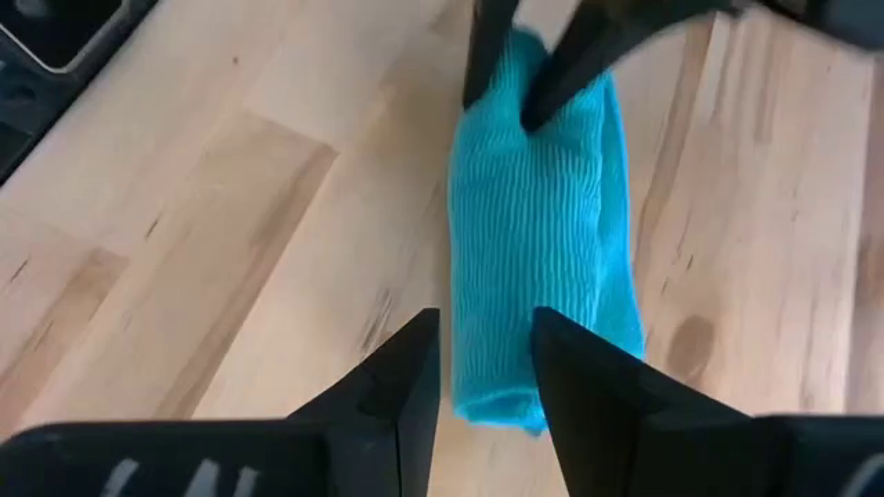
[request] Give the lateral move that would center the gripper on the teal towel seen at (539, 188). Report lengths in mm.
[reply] right by 18 mm
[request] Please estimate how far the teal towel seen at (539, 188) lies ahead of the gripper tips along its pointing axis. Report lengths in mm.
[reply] 40 mm
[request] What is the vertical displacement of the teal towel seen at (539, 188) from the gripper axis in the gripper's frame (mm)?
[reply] up by 25 mm
